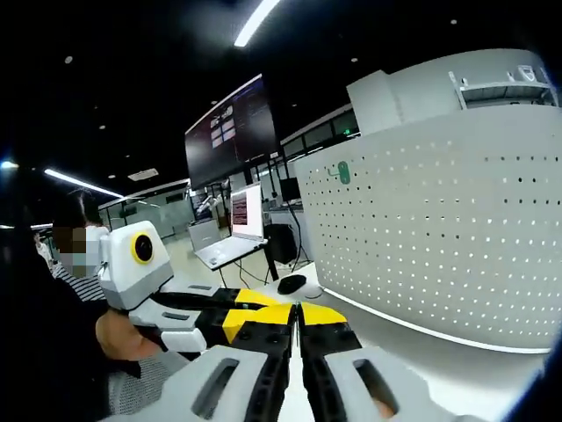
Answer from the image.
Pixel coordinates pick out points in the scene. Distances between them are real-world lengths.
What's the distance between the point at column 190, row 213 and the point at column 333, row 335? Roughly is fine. 5.7 meters
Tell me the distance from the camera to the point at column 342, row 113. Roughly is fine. 3.4 meters
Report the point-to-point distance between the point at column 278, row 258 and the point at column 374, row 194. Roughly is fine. 2.5 meters
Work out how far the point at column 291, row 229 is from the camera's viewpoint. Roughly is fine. 2.7 meters
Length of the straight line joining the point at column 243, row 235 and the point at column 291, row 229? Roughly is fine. 1.8 meters
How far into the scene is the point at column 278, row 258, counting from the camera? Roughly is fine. 2.7 meters
